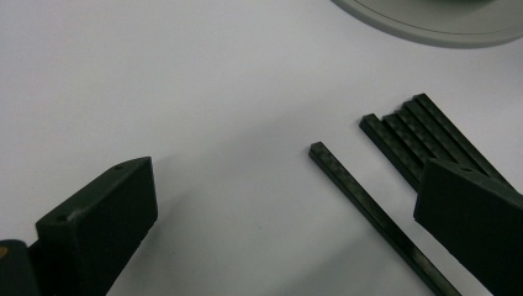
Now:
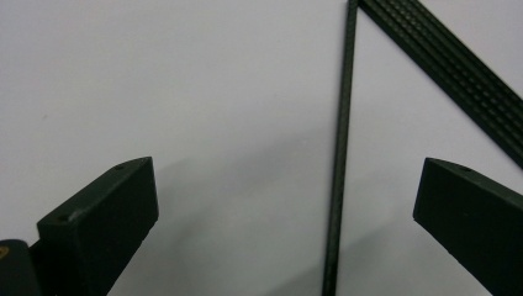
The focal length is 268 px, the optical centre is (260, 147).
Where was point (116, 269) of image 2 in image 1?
on the gripper
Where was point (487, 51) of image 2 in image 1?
out of view
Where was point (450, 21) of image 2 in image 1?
[506, 159]
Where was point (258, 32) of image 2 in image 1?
[228, 211]
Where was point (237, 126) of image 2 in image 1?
out of view
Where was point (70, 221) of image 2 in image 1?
on the gripper
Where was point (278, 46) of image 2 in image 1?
[260, 237]
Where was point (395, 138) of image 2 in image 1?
out of view
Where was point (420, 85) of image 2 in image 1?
out of view
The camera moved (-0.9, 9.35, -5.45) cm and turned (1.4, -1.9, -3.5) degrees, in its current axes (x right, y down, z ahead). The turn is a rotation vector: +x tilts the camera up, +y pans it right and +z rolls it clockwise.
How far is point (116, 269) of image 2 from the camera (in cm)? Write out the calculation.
Match in image 1: it moves with the camera, so can't triangulate
Depth ≈ 6.5 cm
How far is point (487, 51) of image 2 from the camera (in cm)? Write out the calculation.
Match in image 1: out of view, so can't triangulate
Depth ≈ 15.6 cm
